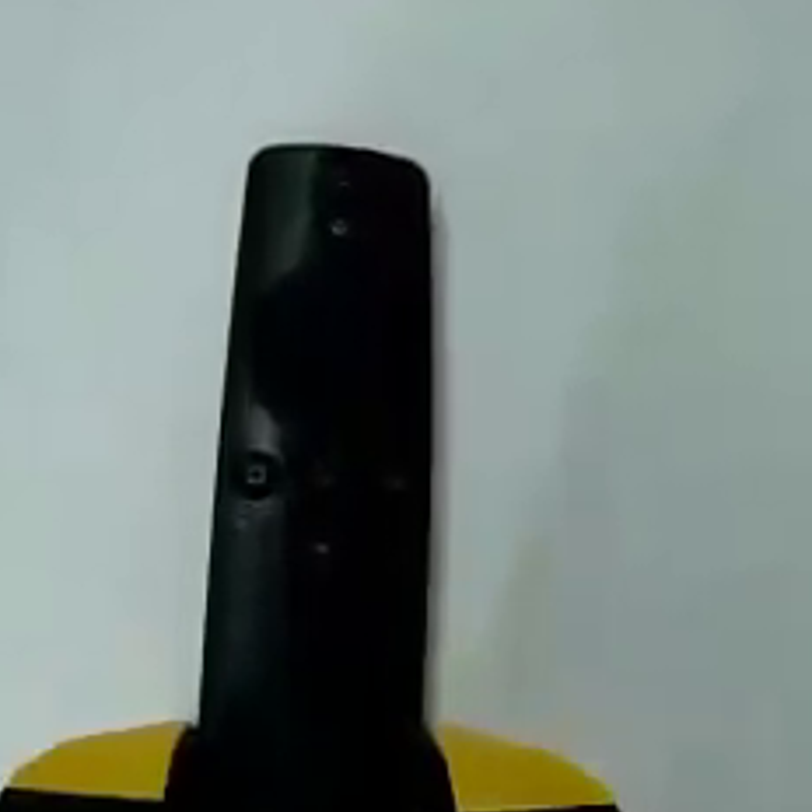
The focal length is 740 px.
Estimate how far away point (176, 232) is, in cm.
15.2
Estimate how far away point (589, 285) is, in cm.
15.0
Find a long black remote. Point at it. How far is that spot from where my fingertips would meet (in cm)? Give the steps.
Where the fingertips would meet: pixel (301, 648), depth ≈ 12.4 cm
Long black remote: pixel (320, 572), depth ≈ 11.0 cm
Ahead = object depth - fingertip depth = 11.0 - 12.4 = -1.4 cm
Right of the fingertips ≈ 0.3 cm
Down from the fingertips ≈ -1.9 cm
Distance = √(ahead² + right² + down²) = √((-1.4)² + 0.3² + (-1.9)²) = 2.4 cm
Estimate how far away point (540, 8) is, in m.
0.175
